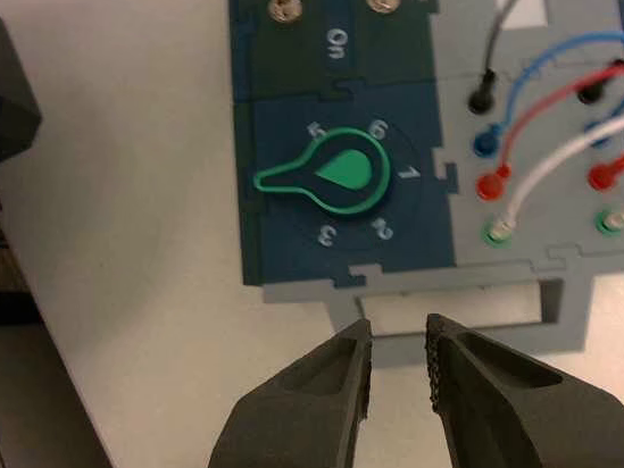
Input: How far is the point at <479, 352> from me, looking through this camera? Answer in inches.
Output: 4.1 inches
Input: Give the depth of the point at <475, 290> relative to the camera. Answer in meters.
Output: 0.312 meters
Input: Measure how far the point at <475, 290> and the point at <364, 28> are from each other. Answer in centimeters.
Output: 17.6 centimeters
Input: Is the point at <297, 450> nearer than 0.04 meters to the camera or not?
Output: no
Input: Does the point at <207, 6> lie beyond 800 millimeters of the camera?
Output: no
